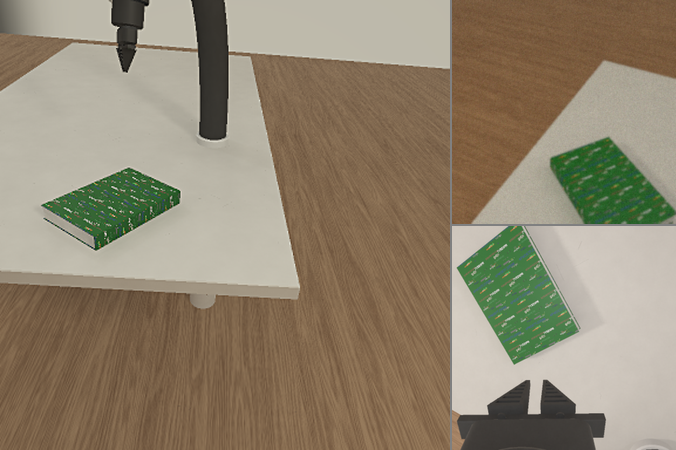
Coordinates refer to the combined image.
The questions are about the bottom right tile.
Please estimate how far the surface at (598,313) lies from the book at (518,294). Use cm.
Roughly 15.4 cm in a straight line.
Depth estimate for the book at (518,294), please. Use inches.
14.3 in, roughly.
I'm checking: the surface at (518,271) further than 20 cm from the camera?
Yep.
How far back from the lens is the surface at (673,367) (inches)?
Estimated at 14.9 in.
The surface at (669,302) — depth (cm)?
Roughly 35.5 cm.
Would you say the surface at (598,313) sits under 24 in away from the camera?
Yep.
